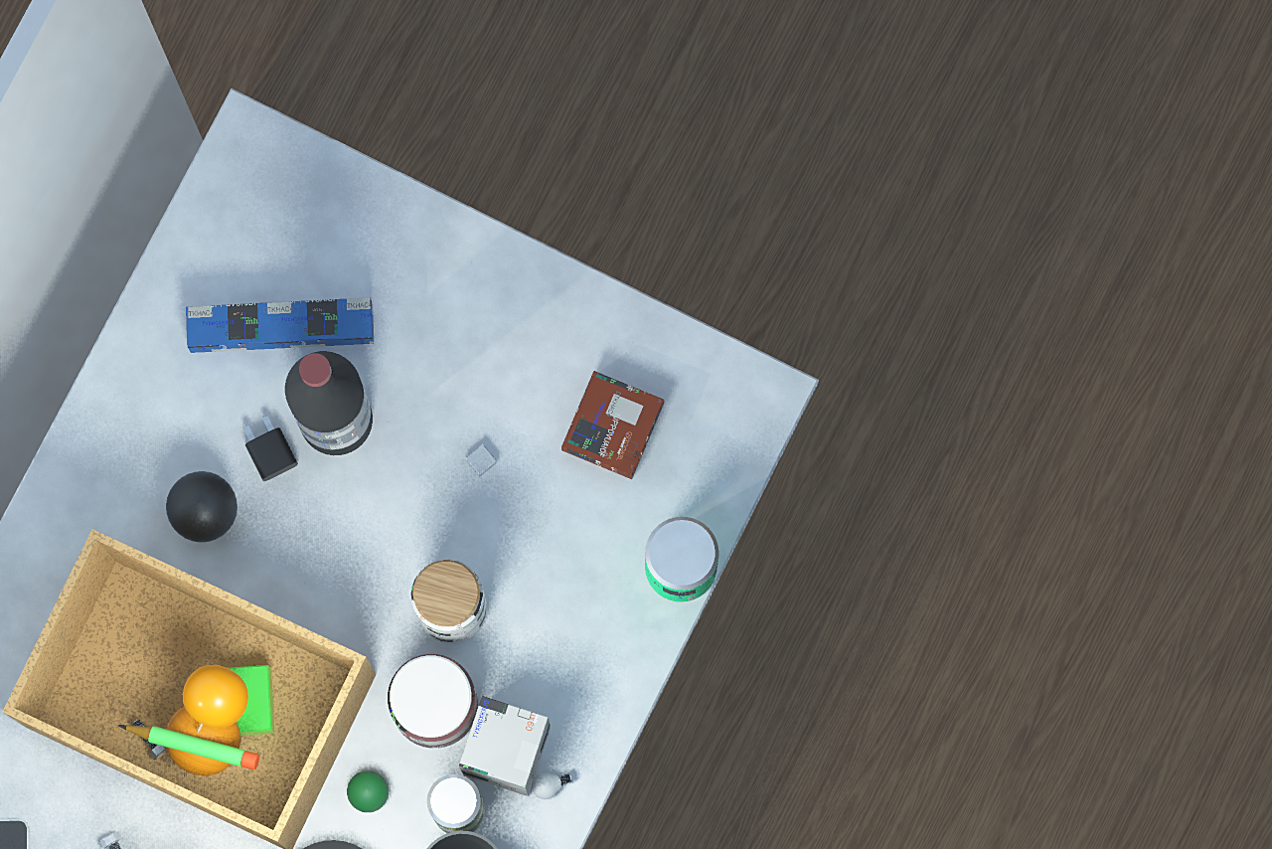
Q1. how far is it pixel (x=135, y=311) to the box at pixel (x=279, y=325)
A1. approximately 0.16 meters

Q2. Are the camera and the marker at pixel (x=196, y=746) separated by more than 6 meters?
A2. no

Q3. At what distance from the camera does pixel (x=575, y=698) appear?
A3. approximately 4.39 meters

